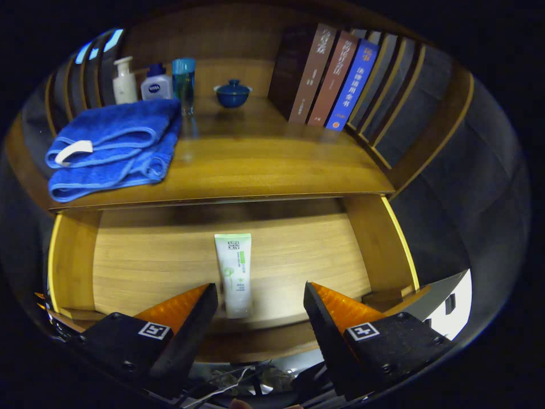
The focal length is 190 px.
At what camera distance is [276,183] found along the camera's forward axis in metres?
0.214

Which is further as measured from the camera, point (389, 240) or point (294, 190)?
point (389, 240)

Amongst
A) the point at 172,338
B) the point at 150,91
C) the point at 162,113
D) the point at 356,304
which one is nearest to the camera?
the point at 172,338

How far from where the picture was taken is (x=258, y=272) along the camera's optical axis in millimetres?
257

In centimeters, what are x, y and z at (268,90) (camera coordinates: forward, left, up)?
(38.2, 0.7, 32.7)

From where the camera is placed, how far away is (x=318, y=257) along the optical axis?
0.940 ft

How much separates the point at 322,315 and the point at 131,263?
29.0cm

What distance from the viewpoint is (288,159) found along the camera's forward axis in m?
0.247

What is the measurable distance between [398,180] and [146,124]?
35.9 centimetres

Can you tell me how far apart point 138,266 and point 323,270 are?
11.72 inches

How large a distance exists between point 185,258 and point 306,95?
366mm

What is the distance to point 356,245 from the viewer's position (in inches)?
12.24

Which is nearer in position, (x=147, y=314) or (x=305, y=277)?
(x=147, y=314)

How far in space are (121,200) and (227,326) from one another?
0.774ft

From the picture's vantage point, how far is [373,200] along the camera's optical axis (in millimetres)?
280

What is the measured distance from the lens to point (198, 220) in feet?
0.924

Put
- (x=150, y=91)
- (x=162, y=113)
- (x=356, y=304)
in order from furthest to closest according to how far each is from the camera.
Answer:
(x=150, y=91)
(x=162, y=113)
(x=356, y=304)

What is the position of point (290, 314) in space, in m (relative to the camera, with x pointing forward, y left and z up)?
(0.229, -0.029, -0.185)

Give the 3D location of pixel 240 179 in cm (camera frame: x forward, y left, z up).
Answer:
(20.9, 3.6, 3.3)

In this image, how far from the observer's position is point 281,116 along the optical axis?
335mm

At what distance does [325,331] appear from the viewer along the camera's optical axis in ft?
0.249

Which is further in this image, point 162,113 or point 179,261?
point 179,261

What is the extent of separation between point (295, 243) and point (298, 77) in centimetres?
32.3
